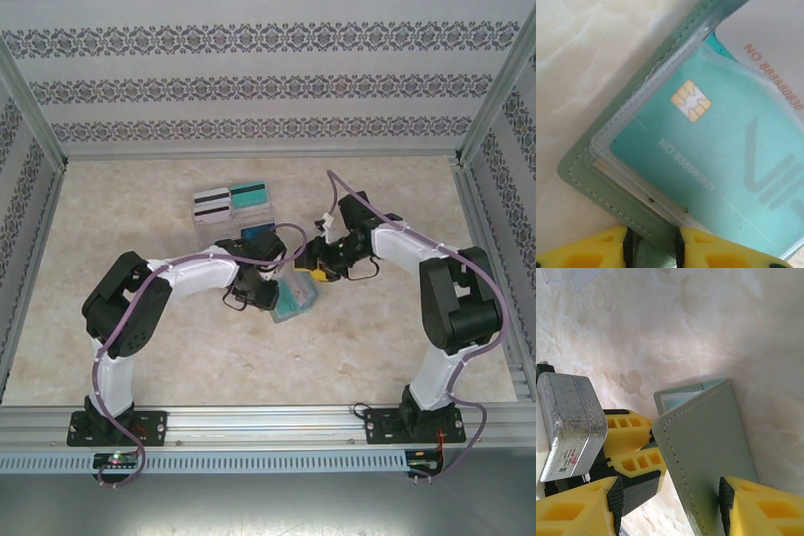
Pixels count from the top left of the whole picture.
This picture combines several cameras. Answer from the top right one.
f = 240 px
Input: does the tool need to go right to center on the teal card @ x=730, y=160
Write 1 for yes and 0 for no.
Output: 1
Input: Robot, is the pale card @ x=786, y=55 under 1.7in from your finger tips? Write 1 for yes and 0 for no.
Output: 0
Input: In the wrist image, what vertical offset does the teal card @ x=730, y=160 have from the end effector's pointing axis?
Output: up by 1.3in
